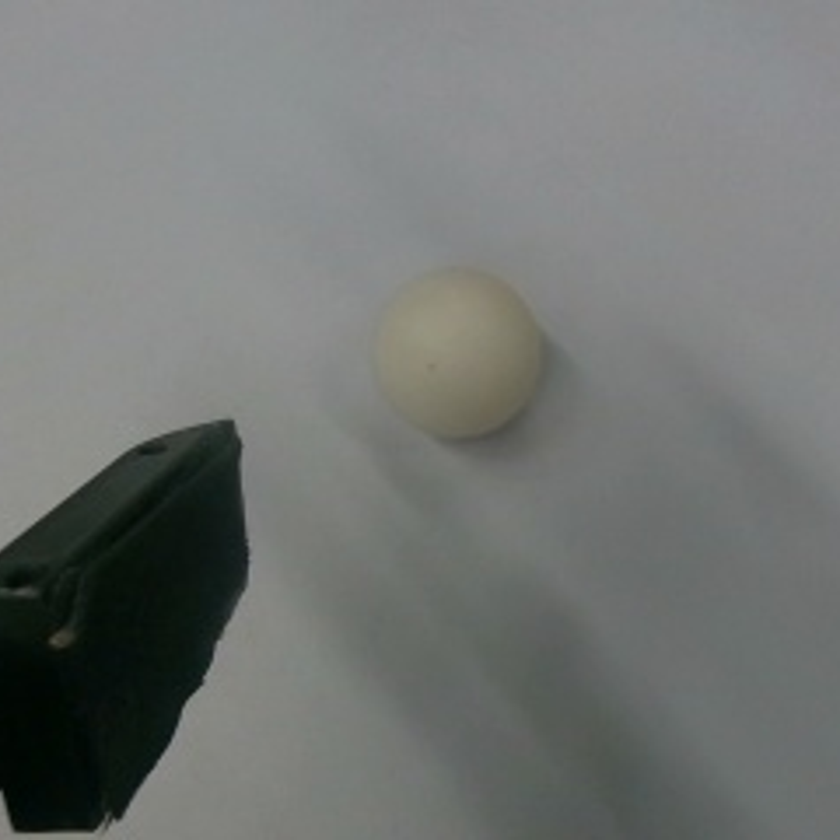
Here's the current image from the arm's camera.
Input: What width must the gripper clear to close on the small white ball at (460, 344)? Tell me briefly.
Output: The estimated width of the small white ball at (460, 344) is 37 mm.
